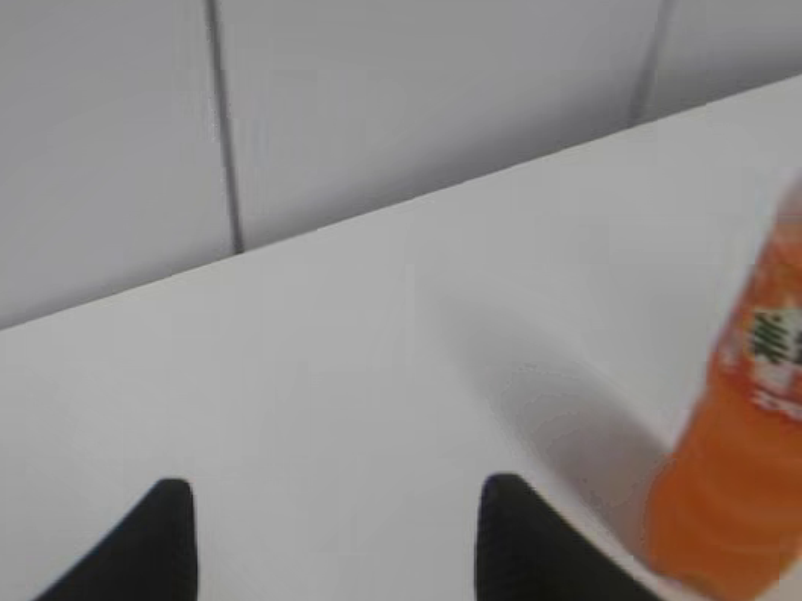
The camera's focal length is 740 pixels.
Measured from the fingertips, the bottle at (x=723, y=512) is 23 cm away.
